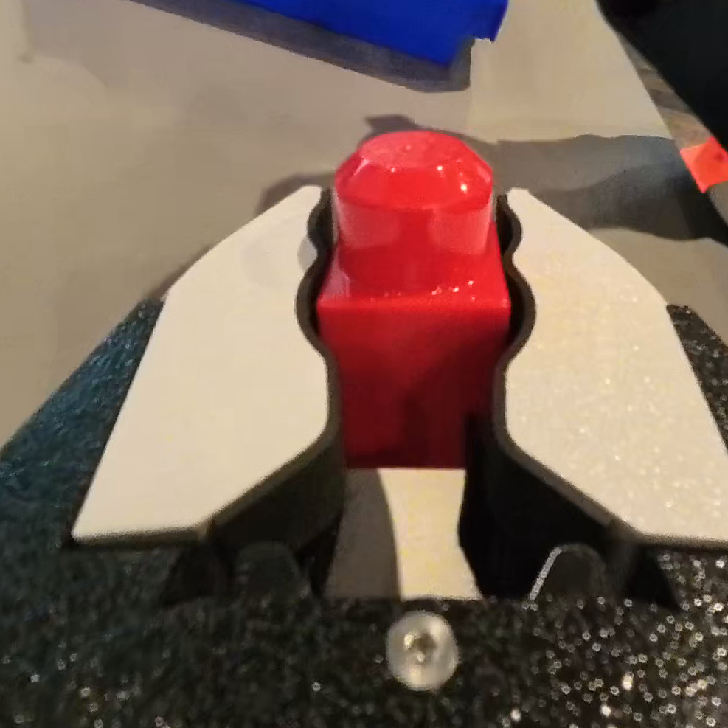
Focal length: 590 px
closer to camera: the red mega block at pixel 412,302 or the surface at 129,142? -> red mega block at pixel 412,302
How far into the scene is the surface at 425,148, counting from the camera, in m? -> 0.093
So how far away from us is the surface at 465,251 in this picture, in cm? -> 9.3
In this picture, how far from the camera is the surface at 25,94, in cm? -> 24.0
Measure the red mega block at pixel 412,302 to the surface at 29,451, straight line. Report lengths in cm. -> 5.3
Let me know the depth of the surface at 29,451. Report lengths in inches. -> 3.1
